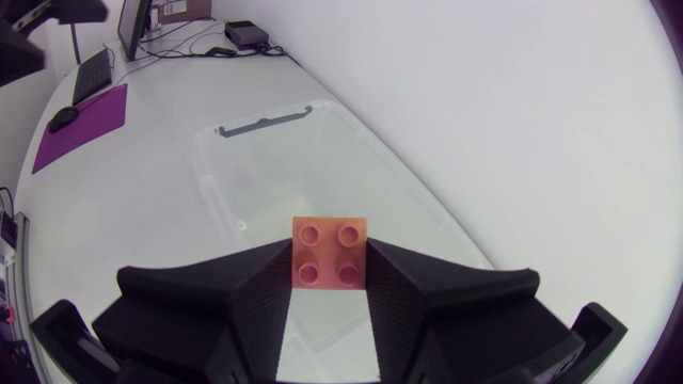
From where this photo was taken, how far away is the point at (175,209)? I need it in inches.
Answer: The point at (175,209) sits about 13.3 in away.
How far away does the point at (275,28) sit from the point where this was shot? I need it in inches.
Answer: That's 31.9 in.
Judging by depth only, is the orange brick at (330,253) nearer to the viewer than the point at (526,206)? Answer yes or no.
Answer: Yes.
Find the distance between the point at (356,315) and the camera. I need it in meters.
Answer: Estimated at 0.307 m.
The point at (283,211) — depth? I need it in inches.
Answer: 15.4 in.
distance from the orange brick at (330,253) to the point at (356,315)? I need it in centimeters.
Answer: Best guess: 26.9 cm.
